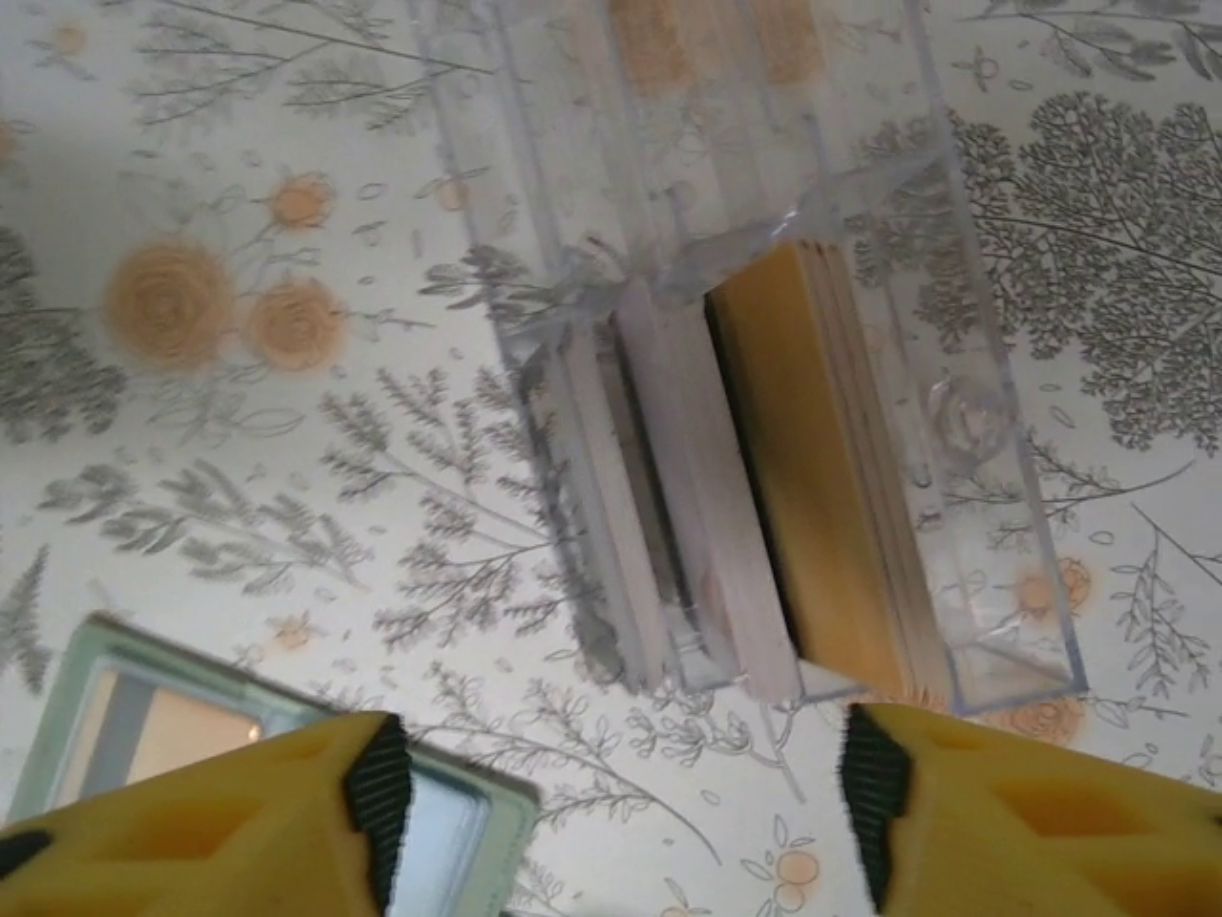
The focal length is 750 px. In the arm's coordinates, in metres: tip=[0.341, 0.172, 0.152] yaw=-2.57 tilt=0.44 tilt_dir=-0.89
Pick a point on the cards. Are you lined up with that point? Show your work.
Cards: at (812, 480)
Spot straight below the gripper: (638, 607)
Offset right in the picture ≈ 0.035 m
Offset up in the picture ≈ 0.031 m
Picture right, in the arm's axes = (cos(yaw), sin(yaw)) = (cos(-2.57), sin(-2.57)) = (-0.841, -0.541)
Picture up, in the arm's axes = (-sin(yaw), cos(yaw)) = (0.541, -0.841)
Move = offset right × picture right + offset up × picture up = 0.035 × (-0.841, -0.541) + 0.031 × (0.541, -0.841) = (-0.013, -0.045) m
Target = tip + move = (0.341, 0.172) + (-0.013, -0.045) = (0.328, 0.127) m
Distance to move = √((-0.013)² + (-0.045)²) = 0.047 m
Lined up (within 0.02 m)? 0.047 ≥ 0.02, so no
